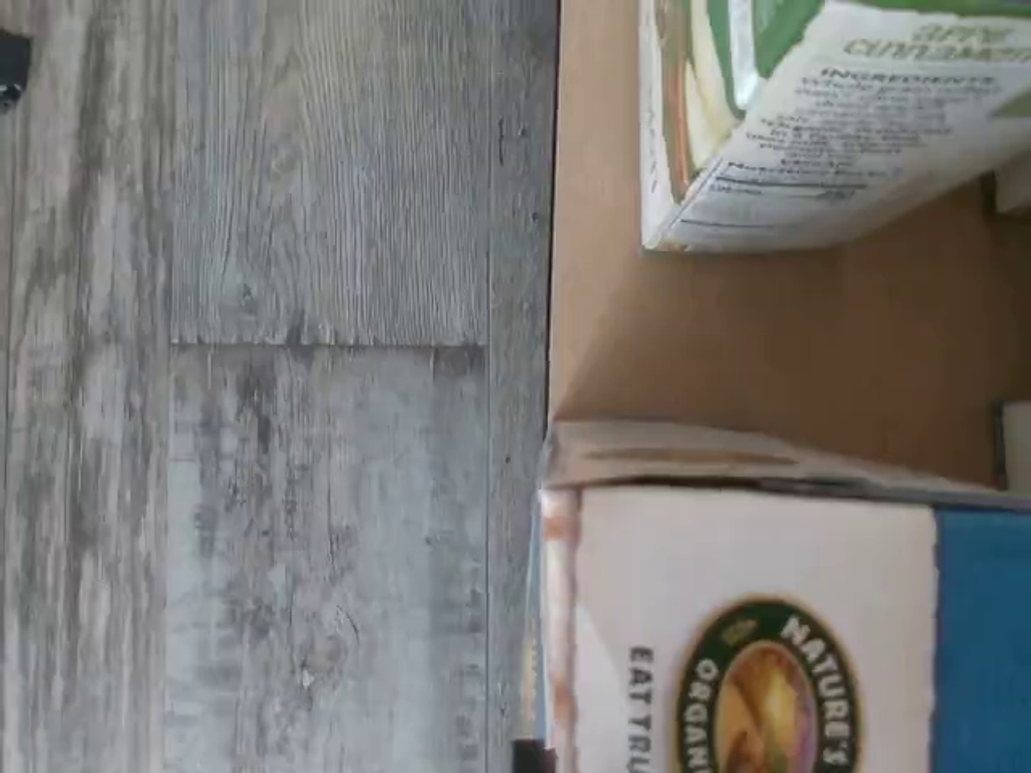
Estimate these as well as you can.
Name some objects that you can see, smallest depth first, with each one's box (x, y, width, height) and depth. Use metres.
- green and white box: [641, 0, 390, 251]; 0.167 m
- brown cardboard box: [549, 0, 482, 483]; 0.312 m

